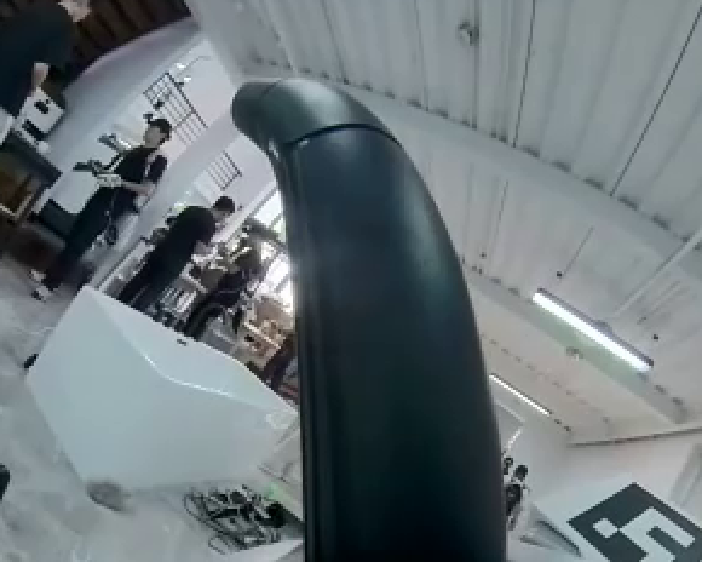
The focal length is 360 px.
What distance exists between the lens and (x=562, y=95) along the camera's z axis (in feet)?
6.036

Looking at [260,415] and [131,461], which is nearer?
[131,461]

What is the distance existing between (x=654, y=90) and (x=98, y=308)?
275.1 centimetres

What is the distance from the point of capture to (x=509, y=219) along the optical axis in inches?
120.74

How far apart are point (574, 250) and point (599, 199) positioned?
2.367 ft

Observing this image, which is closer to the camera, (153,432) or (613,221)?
(153,432)

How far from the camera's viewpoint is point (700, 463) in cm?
240.7

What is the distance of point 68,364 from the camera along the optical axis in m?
1.404

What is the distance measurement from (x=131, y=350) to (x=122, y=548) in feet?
2.467

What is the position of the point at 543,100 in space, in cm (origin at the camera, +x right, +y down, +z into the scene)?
(109.2, -110.6, 196.1)

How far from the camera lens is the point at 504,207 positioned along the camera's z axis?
2.990 m

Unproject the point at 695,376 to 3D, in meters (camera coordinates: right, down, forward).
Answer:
(3.146, 0.722, 2.456)

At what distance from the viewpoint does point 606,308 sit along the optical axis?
289.9cm

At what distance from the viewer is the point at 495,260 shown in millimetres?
3749

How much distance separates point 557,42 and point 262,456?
3085 mm

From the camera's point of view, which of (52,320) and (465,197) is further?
(465,197)

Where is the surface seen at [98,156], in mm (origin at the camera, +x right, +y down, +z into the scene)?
(-2417, -1283, 3228)

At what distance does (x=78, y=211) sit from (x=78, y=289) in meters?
0.778

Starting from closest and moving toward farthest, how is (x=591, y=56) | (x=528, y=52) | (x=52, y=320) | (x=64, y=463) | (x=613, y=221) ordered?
(x=64, y=463), (x=591, y=56), (x=528, y=52), (x=613, y=221), (x=52, y=320)

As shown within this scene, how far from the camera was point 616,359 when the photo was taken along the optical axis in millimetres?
3158

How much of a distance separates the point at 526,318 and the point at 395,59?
281.6 cm

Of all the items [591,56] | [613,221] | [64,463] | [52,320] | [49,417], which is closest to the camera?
[64,463]

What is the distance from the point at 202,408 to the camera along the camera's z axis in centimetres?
154.5
